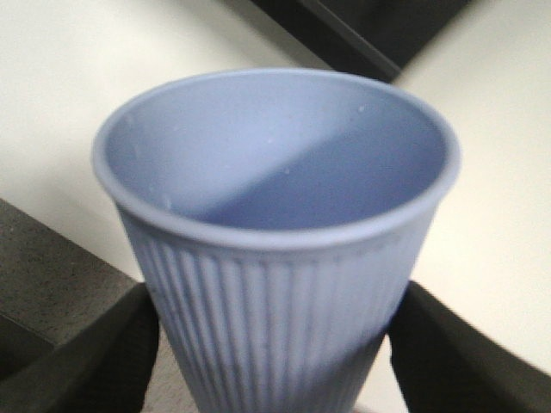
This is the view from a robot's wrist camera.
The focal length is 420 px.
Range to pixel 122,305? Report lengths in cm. 10.0 centimetres
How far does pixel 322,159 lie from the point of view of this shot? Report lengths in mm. 148 millimetres
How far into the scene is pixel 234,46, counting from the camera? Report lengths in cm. 33.0 centimetres
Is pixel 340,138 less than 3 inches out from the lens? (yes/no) No
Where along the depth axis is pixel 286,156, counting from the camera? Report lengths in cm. 15.0 centimetres
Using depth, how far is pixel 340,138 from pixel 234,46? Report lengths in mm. 218 millimetres
